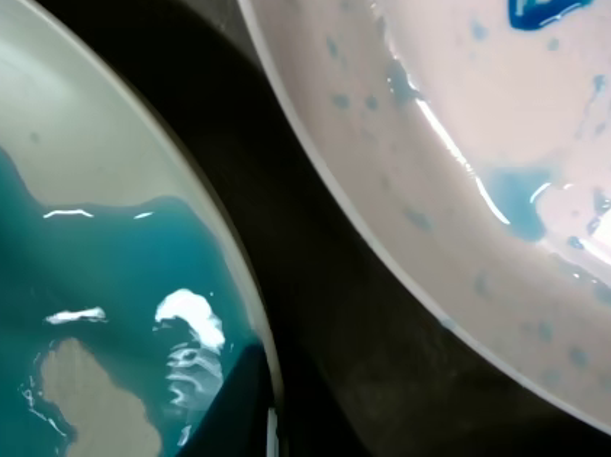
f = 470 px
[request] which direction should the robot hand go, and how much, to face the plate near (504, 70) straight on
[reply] 3.2cm right and 6.0cm up
